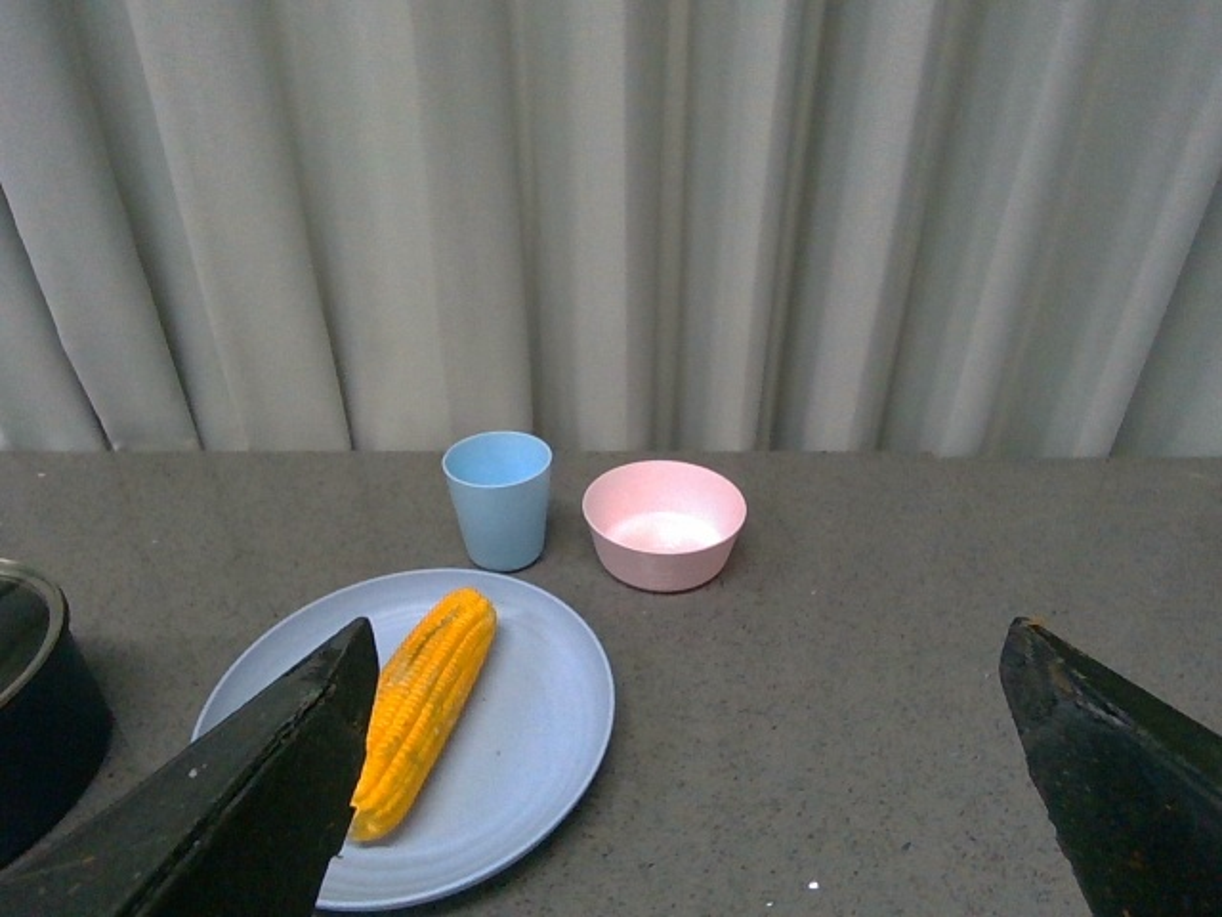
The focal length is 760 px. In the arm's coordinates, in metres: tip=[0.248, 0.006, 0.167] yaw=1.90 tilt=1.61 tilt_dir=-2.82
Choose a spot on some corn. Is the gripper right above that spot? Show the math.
Corn: at (430, 673)
Where the gripper would land: below the image
Error right in the image ≈ -0.110 m
Error up in the image ≈ 0.233 m
Image right, in the arm's axes = (cos(yaw), sin(yaw)) = (cos(1.90), sin(1.90)) = (-0.323, 0.946)
Image up, in the arm's axes = (-sin(yaw), cos(yaw)) = (-0.946, -0.323)
Move = error right × image right + error up × image up = -0.110 × (-0.323, 0.946) + 0.233 × (-0.946, -0.323) = (-0.185, -0.179) m
Target = tip + move = (0.248, 0.006) + (-0.185, -0.179) = (0.063, -0.173) m
Distance to move = √((-0.185)² + (-0.179)²) = 0.257 m
Lined up (within 0.02 m)? 0.257 ≥ 0.02, so no
